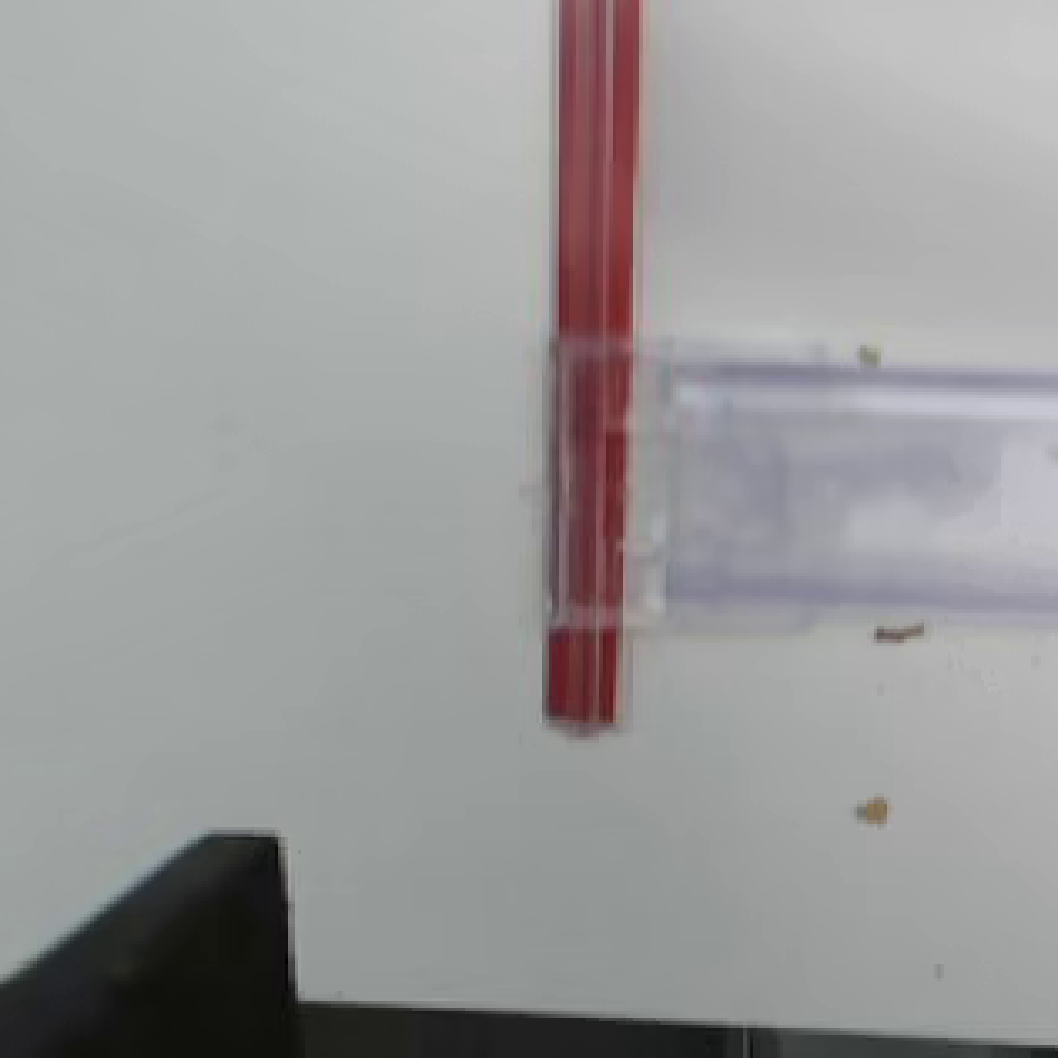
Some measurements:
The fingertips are 11.1cm off the table.
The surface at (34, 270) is 0.0cm above the table.
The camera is 21.9cm above the table.
